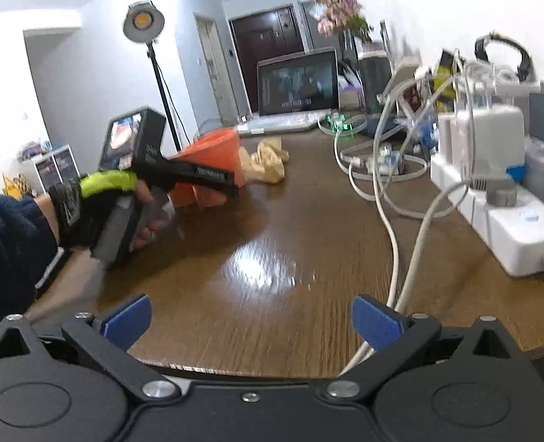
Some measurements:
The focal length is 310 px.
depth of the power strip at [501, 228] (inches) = 8.0
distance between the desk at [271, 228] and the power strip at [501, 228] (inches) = 9.3
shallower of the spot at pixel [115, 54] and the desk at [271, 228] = desk at [271, 228]
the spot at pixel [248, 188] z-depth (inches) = 18.9
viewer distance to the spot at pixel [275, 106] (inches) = 41.8
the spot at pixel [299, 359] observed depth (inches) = 7.2
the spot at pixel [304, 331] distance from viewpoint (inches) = 8.0
